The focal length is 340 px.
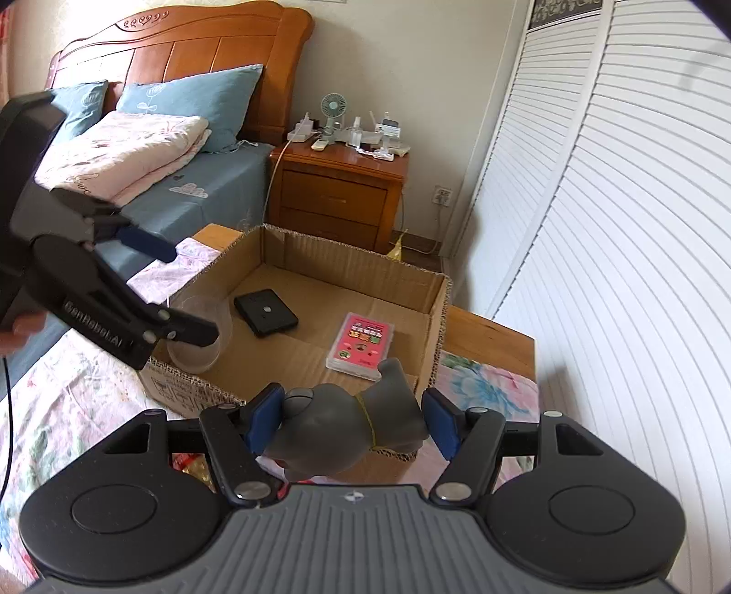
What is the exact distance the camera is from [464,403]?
13.67 inches

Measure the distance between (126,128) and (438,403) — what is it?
132.5cm

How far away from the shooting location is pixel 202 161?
3.201 feet

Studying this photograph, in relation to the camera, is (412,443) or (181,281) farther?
(181,281)

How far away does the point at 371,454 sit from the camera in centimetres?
21.5

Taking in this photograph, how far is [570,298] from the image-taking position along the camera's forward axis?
0.50 metres

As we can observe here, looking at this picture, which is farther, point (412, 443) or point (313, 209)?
point (313, 209)

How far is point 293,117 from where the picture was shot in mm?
1281

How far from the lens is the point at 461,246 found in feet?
4.75

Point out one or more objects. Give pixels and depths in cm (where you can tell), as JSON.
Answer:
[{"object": "jar", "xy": [196, 352]}, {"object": "wooden nightstand", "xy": [338, 192], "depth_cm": 112.9}, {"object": "bed", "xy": [182, 192], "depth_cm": 80.8}, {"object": "flowered cloth", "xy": [68, 411], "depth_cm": 25.0}]

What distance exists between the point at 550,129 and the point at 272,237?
0.75m

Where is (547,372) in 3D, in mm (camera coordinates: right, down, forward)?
(340, 102, 524)

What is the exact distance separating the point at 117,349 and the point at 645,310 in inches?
19.80

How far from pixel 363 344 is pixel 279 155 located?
0.94 meters

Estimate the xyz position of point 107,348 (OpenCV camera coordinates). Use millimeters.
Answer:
(-112, 16, 125)

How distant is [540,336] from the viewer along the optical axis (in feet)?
1.90

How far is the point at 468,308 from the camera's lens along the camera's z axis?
1165 mm

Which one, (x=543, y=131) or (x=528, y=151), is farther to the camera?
(x=528, y=151)
